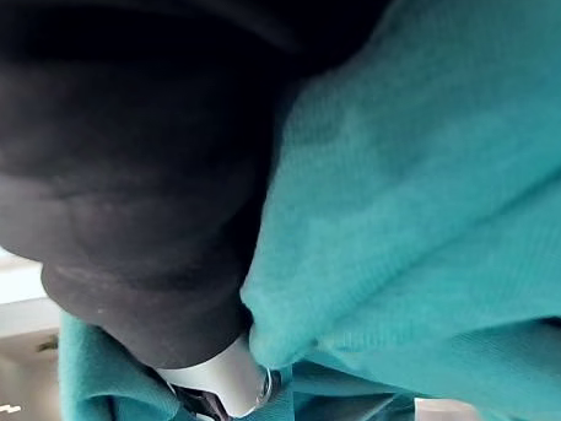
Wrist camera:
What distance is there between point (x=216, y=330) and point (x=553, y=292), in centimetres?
6.0 cm

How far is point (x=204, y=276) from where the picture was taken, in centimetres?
6.5 cm

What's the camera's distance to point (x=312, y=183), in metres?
0.059 m

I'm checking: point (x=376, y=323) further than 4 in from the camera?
no

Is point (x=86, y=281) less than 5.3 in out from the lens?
yes

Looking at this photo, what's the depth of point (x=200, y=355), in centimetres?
7.1 cm

